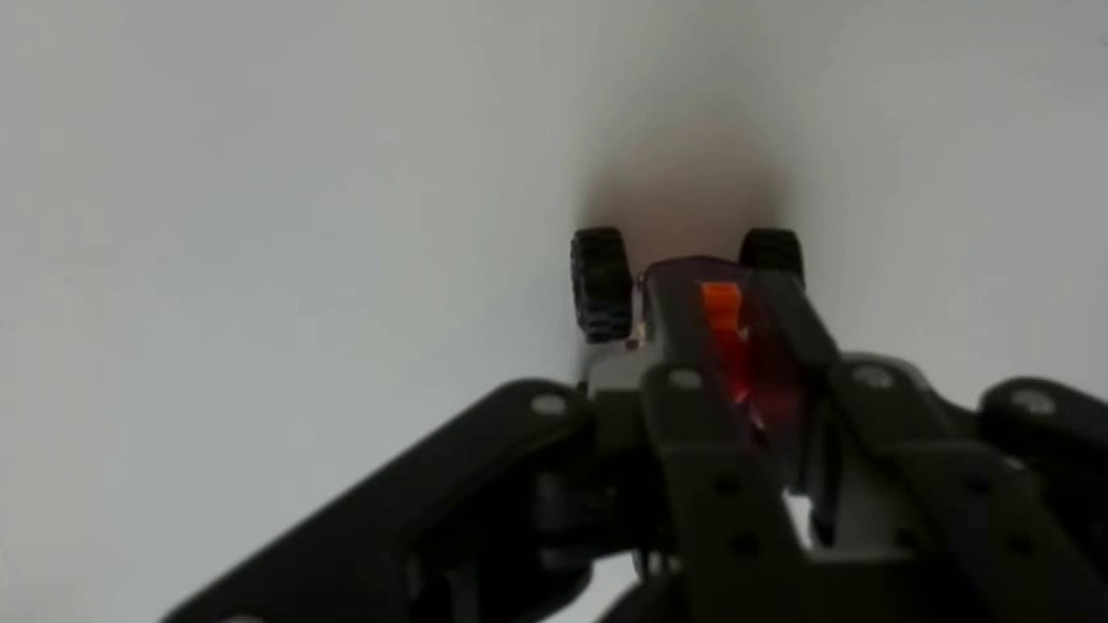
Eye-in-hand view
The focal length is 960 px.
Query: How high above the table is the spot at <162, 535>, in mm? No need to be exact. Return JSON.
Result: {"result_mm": 0}
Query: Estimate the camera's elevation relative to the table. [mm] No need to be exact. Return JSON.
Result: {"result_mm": 234}
